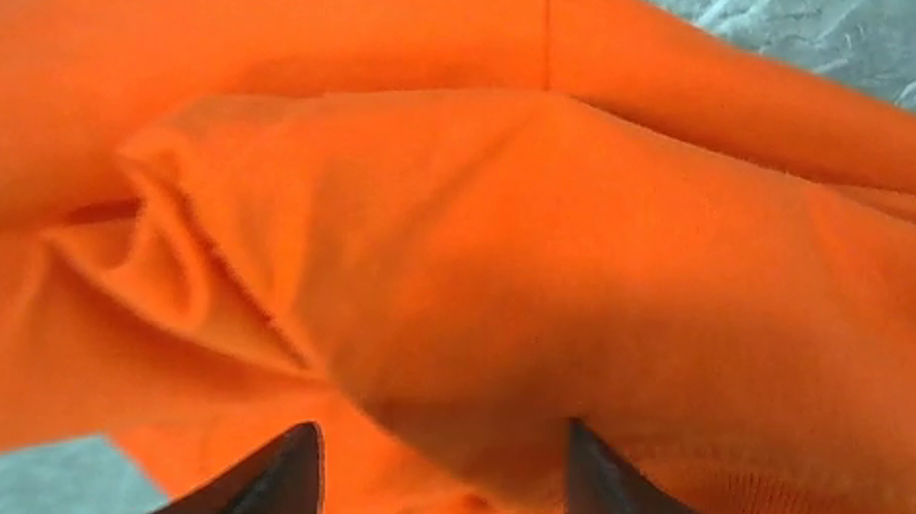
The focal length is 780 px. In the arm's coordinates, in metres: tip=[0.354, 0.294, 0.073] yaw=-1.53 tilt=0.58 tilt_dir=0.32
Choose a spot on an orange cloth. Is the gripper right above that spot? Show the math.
Orange cloth: at (203, 164)
Going straight down, the gripper lands at: (439, 445)
Offset right in the image ≈ -0.034 m
Offset up in the image ≈ 0.054 m
Image right, in the arm's axes = (cos(yaw), sin(yaw)) = (cos(-1.53), sin(-1.53)) = (0.041, -0.999)
Image up, in the arm's axes = (-sin(yaw), cos(yaw)) = (0.999, 0.041)
Move = offset right · image right + offset up · image up = -0.034 · (0.041, -0.999) + 0.054 · (0.999, 0.041) = (0.053, 0.036) m
Target = tip + move = (0.354, 0.294) + (0.053, 0.036) = (0.407, 0.330) m
Distance to move = √(0.053² + 0.036²) = 0.064 m
Lined up (within 0.02 m)? 0.064 ≥ 0.02, so no
